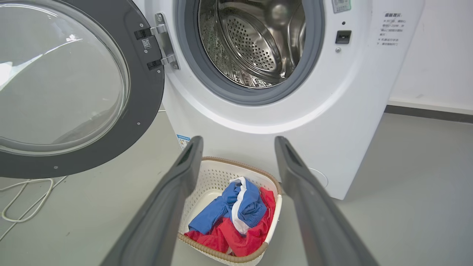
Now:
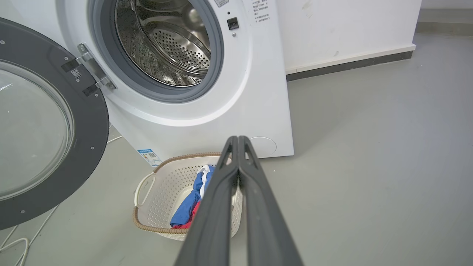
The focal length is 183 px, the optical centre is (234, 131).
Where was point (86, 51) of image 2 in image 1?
[162, 22]
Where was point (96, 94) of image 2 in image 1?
[158, 70]
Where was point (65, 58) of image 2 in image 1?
[141, 25]
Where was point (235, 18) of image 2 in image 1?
[348, 32]
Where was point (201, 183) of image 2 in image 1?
[234, 197]
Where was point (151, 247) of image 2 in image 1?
hidden
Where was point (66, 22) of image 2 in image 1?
out of view
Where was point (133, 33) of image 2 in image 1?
[208, 15]
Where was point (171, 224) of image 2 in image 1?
[189, 226]
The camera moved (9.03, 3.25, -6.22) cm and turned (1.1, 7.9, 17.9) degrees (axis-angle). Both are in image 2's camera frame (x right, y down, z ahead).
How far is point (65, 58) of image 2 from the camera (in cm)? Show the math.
Match in image 1: (141, 25)
Lens distortion: too large to triangulate
Depth ≈ 44.5 cm
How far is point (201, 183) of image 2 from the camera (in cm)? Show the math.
Match in image 1: (234, 197)
Lens distortion: small
Without the rotation = (234, 197) rotated by (-1.1, -7.9, -17.9) degrees = (230, 202)
Parallax in x = 230 - 201 = 29 px
Pixels from centre = 230 - 234 = -4 px
Depth = (focal length · move right - pixels from centre · move ahead) / parallax = (183 · 9.03 - (-4) · (-6.22)) / 29 = (1652.49 - 24.88) / 29 = 1627.61 / 29 = 56.1 cm
